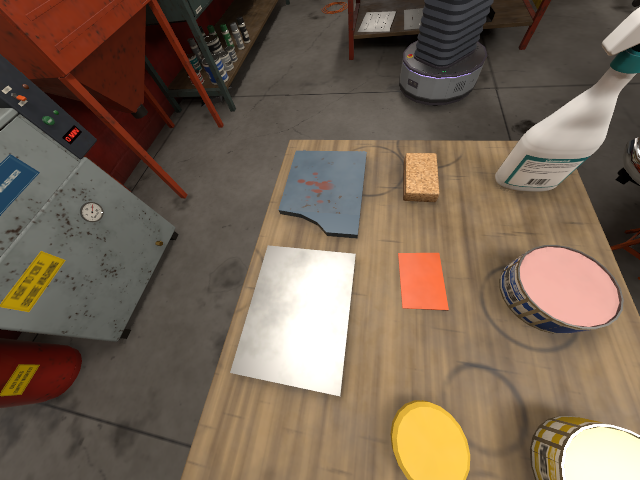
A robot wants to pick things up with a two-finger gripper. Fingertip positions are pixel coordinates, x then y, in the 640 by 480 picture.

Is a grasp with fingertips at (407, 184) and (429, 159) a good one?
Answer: No

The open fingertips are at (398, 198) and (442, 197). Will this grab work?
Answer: No

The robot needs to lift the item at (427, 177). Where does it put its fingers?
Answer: [[398, 180], [440, 180]]

